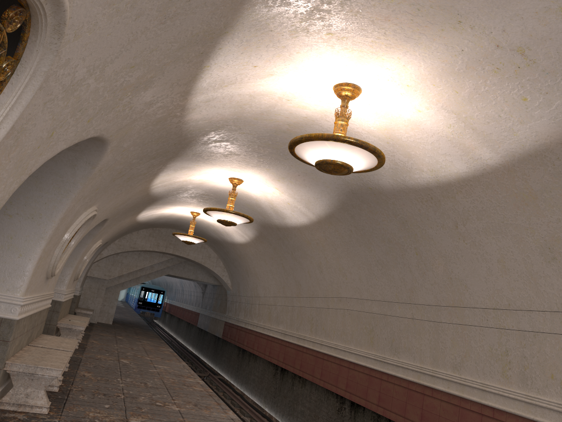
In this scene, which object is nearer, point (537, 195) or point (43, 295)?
point (537, 195)

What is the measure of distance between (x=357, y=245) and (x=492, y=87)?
190 inches

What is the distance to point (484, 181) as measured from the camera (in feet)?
17.9

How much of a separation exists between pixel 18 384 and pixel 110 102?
12.3ft

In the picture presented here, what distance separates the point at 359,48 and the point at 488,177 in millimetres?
2172

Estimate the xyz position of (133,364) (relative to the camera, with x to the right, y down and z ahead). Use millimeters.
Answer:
(-3145, 3262, 10349)

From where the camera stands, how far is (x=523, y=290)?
5630 millimetres

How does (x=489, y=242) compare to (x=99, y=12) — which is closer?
(x=99, y=12)

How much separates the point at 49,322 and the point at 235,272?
780 centimetres

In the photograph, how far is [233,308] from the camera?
18729 millimetres

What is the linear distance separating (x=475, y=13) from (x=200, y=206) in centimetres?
1027

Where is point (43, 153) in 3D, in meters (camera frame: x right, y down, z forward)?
(-1.62, -0.39, 3.31)

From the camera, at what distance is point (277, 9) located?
11.7ft

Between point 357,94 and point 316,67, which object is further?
point 357,94

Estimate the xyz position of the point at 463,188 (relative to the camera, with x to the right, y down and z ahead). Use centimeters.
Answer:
(217, -27, 580)

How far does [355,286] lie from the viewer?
944 cm

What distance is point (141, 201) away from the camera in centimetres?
1079

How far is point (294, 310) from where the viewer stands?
1267 cm

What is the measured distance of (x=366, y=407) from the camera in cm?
857

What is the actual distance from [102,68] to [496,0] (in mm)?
2759

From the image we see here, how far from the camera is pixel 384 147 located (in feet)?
20.3

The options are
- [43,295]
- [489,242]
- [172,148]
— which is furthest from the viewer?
[43,295]

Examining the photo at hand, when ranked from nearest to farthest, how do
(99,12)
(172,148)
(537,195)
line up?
(99,12) < (537,195) < (172,148)
